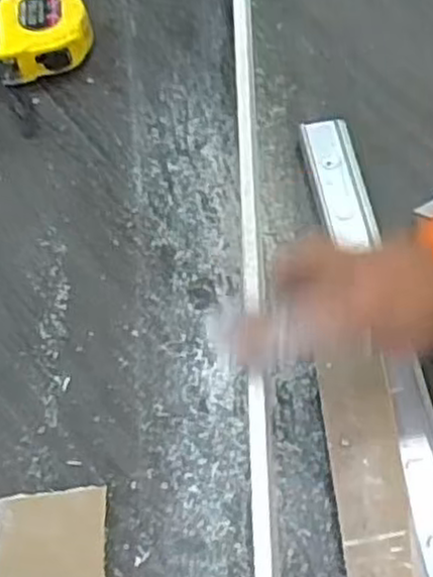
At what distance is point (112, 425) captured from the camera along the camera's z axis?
53.8cm

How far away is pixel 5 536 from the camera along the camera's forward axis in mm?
493

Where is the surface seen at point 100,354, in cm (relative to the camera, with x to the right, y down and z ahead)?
(-8.4, 4.9, 56.5)

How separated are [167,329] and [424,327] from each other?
21.3 centimetres

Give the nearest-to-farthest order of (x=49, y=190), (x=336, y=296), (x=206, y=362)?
(x=336, y=296), (x=206, y=362), (x=49, y=190)

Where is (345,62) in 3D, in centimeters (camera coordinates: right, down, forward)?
(12.1, -21.0, 70.6)

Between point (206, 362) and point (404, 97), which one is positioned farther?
point (404, 97)

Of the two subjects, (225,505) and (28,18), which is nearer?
(225,505)

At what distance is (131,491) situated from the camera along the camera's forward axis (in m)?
0.512

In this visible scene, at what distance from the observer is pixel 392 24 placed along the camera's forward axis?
2.417ft

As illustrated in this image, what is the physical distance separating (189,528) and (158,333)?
0.480 ft

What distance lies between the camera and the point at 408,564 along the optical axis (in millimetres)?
452

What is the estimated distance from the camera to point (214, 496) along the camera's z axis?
0.507 metres

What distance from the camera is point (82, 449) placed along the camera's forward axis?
1.739ft

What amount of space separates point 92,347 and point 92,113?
9.04 inches

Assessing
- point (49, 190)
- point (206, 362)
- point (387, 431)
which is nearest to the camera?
point (387, 431)

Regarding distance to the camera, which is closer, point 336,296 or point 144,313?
point 336,296

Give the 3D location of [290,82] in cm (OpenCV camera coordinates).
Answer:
(6.8, -18.6, 69.0)

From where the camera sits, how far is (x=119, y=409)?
544 mm

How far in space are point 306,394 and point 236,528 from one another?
106mm

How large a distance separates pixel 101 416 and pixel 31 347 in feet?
0.252

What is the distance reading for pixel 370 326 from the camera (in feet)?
1.425

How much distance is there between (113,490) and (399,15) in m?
0.528
